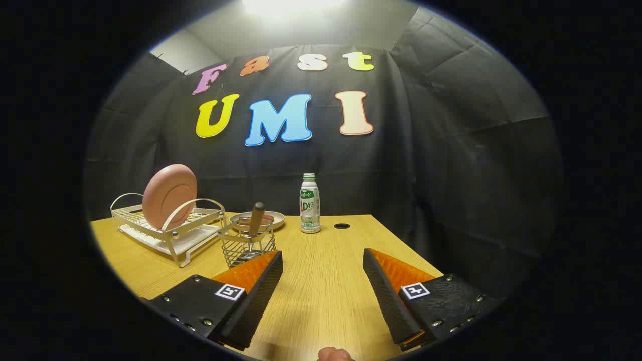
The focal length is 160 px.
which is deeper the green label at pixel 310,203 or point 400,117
Point 400,117
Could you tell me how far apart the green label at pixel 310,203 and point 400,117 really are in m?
0.675 m
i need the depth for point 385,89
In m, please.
0.716 m
